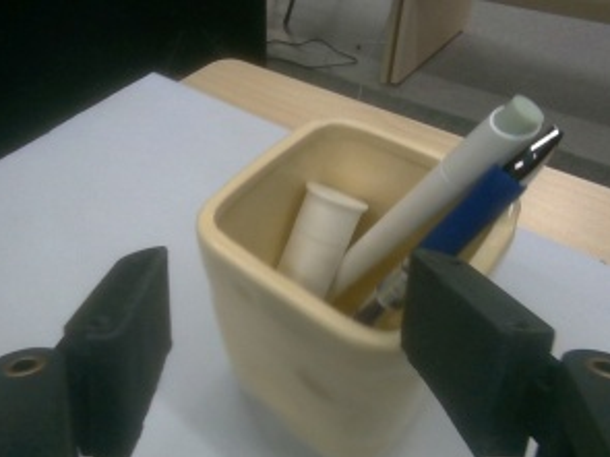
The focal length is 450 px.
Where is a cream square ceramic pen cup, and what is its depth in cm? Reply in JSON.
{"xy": [323, 367], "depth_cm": 13.1}
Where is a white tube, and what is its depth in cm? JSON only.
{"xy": [331, 211], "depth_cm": 17.4}
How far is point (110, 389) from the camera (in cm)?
6.9
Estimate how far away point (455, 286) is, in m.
0.080
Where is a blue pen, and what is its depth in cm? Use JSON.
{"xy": [499, 187], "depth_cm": 13.4}
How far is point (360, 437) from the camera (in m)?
0.163
